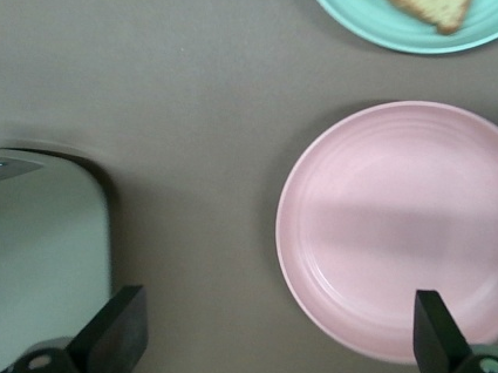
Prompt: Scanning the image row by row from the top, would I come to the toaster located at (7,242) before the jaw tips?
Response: Yes.

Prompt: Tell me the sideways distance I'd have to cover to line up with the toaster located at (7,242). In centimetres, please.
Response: My estimate is 16.1 cm to the left.

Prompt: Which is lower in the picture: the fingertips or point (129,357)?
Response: Point (129,357) is lower in the picture.

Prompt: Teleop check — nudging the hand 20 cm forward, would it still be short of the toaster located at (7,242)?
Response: No

